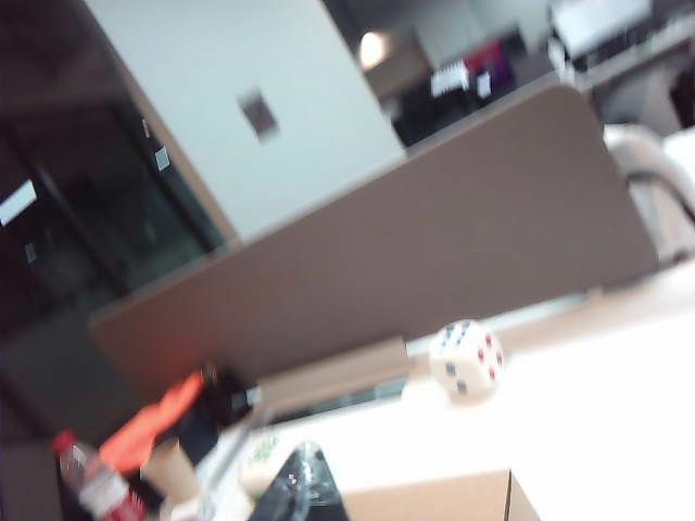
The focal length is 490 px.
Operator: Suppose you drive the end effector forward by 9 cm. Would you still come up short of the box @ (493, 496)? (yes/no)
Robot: yes
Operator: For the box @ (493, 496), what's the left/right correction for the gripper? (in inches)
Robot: right: 5.1 in
